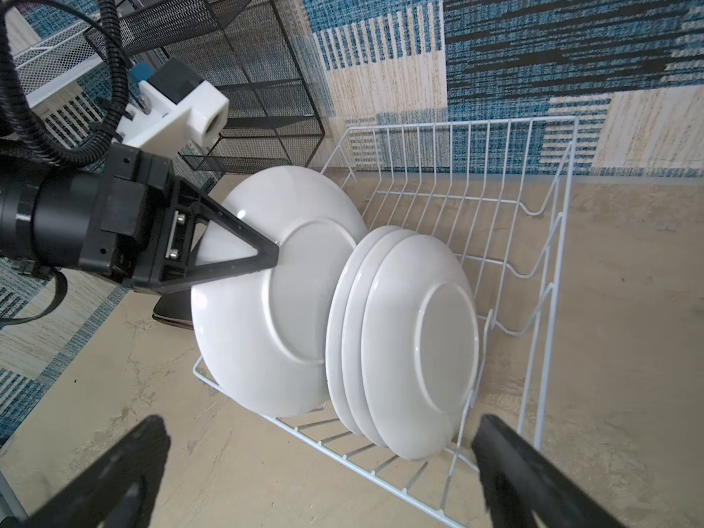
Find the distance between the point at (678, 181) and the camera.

approximately 18.7 inches

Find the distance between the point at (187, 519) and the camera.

approximately 14.4 inches

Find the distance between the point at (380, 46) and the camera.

approximately 20.1 inches

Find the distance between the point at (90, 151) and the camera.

approximately 6.7 inches

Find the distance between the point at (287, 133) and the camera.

approximately 27.0 inches

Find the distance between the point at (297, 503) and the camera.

approximately 13.8 inches

